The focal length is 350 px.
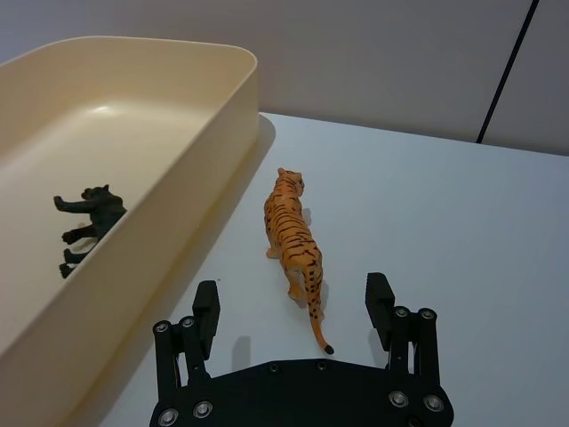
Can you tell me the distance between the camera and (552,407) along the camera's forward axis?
18.0 centimetres

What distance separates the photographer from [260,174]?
1.062ft

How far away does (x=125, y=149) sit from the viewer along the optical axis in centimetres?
35.7

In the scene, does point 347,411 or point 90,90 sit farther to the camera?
point 90,90

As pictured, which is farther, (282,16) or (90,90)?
(90,90)

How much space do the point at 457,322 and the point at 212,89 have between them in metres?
0.308

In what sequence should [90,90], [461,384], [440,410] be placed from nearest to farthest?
[440,410]
[461,384]
[90,90]

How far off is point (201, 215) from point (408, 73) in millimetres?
231

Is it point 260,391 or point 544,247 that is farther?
point 544,247

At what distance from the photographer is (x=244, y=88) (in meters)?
0.283

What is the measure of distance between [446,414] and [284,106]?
1.152 ft

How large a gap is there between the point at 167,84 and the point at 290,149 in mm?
157

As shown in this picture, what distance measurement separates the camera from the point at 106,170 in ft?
1.103

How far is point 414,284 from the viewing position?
23.8 centimetres

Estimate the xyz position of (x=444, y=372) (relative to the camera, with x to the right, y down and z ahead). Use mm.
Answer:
(91, 89, 196)

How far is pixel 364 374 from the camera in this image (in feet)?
0.360

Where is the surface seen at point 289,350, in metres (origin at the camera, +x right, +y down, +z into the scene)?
(0.004, 0.081, 0.208)

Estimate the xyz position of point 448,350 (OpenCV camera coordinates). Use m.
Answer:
(0.097, 0.080, 0.204)

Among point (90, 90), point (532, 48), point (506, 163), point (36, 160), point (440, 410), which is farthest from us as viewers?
point (90, 90)

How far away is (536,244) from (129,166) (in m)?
0.352

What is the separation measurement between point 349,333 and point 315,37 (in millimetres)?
266

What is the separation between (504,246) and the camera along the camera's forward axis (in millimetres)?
256

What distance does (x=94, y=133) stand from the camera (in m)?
0.379
